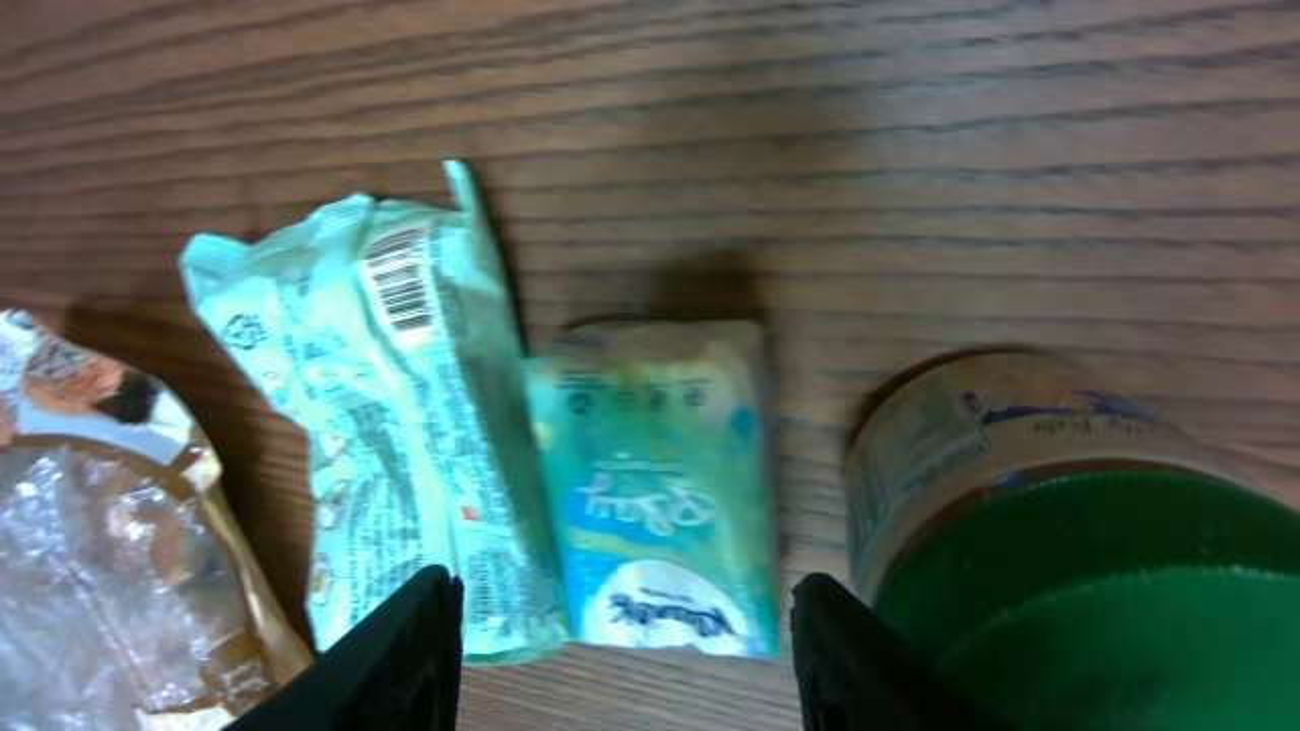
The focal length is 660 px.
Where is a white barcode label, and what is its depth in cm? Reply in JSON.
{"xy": [399, 273], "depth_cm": 14.4}
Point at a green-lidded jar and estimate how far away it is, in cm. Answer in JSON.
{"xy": [1077, 561], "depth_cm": 7.6}
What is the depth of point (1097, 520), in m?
0.080
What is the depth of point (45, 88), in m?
0.179
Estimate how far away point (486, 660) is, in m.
0.163
